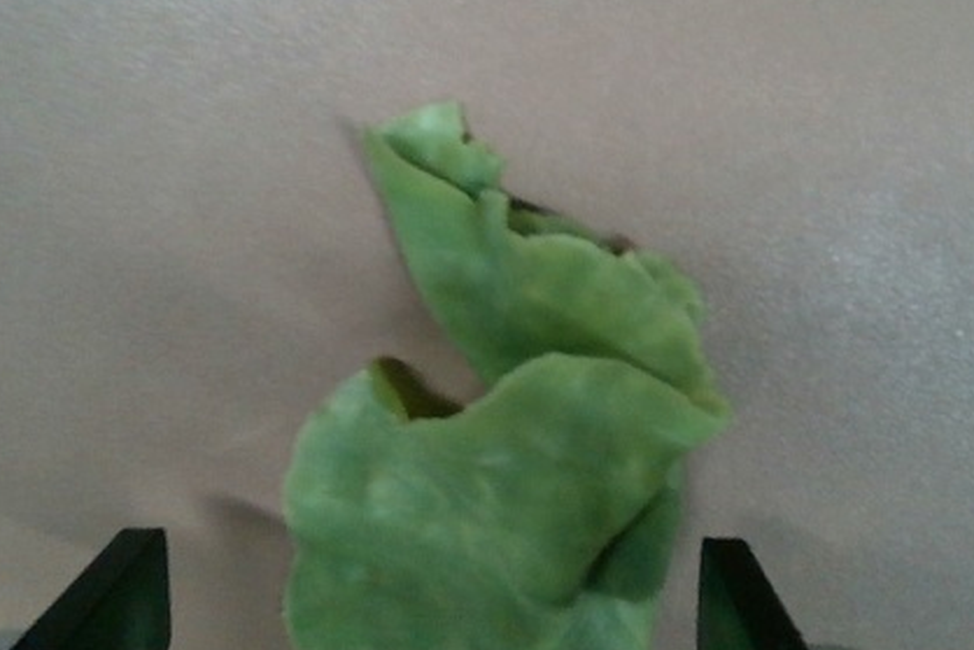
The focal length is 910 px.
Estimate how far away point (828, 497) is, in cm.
16.4
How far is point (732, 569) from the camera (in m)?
0.134
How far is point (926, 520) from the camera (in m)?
0.164
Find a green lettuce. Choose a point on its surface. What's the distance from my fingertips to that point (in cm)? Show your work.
Where the fingertips would meet: pixel (435, 579), depth: about 16.4 cm
Green lettuce: pixel (481, 543), depth: about 15.2 cm
Ahead = object depth - fingertip depth = 15.2 - 16.4 = -1.2 cm
Right of the fingertips: about 0.8 cm
Down from the fingertips: about -1.1 cm
Total distance = sqrt(ahead^2 + right^2 + down^2) = sqrt((-1.2)^2 + 0.8^2 + (-1.1)^2) = 1.8 cm
